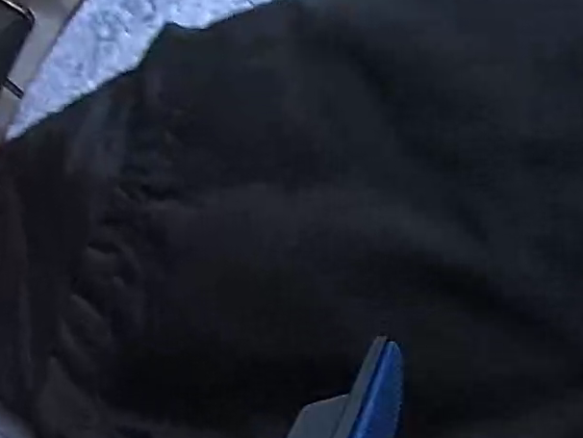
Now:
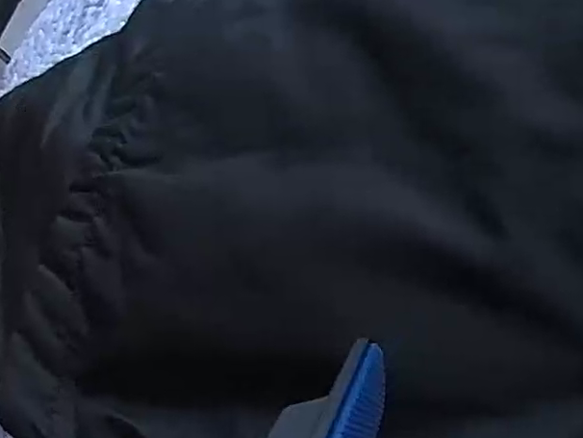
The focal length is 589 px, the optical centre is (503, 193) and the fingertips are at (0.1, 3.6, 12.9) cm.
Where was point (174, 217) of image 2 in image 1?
[194, 245]
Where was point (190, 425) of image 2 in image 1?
out of view
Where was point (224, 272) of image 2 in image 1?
[250, 291]
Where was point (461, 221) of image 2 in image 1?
[457, 235]
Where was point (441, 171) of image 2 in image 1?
[438, 188]
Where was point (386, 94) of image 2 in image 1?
[393, 121]
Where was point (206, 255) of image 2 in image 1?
[233, 276]
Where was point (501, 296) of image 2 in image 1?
[494, 304]
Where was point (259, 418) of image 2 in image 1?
[276, 424]
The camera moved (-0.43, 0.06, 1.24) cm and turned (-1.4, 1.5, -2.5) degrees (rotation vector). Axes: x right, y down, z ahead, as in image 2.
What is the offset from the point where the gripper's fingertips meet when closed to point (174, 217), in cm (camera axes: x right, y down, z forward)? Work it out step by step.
Same point in image 1: (194, 245)
Lens distortion: too large to triangulate
Depth by eye ≈ 15.6 cm
Right of the camera ≈ -9.8 cm
Down from the camera ≈ 0.7 cm
Offset = (right, down, depth) − fingertips = (-9.8, 0.7, 15.6) − (0.1, 3.6, 12.9) = (-9.9, -2.9, 2.7) cm
Would closing now pinch that exact spot? no
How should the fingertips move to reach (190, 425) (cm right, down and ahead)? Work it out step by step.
Same point in image 1: out of view, so can't triangulate
Depth by eye ≈ 14.5 cm
Right of the camera ≈ -9.2 cm
Down from the camera ≈ 6.8 cm
Offset = (right, down, depth) − fingertips = (-9.2, 6.8, 14.5) − (0.1, 3.6, 12.9) = (-9.3, 3.2, 1.6) cm
Would closing now pinch that exact spot? no
